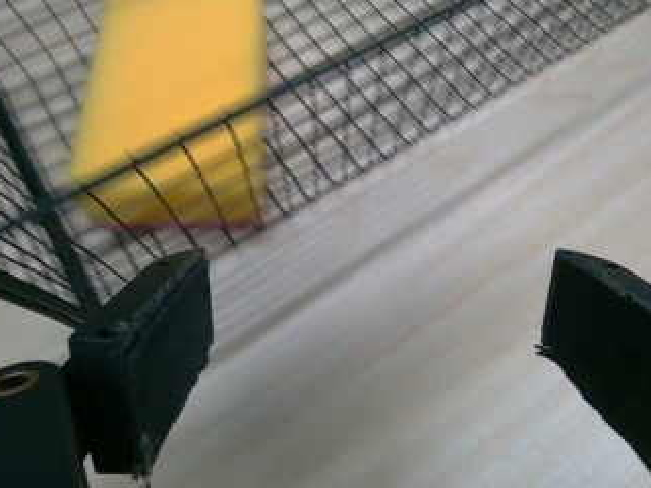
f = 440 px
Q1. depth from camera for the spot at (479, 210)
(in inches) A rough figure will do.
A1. Depth: 8 in.

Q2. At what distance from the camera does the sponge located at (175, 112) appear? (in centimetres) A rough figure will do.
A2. That's 17 cm.

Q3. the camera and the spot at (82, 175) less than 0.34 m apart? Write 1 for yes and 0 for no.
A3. 1

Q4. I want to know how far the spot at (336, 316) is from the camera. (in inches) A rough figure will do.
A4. About 7 in from the camera.

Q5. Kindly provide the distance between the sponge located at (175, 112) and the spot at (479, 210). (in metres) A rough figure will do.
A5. Just about 0.13 m.

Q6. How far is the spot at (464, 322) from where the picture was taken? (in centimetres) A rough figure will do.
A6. Somewhere near 17 cm.

